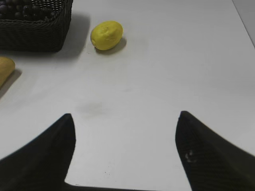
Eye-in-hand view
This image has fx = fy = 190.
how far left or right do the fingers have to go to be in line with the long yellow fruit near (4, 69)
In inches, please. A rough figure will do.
left 9 inches
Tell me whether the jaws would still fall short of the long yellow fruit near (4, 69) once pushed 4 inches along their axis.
yes
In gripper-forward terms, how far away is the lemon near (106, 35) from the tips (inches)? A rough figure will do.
14 inches
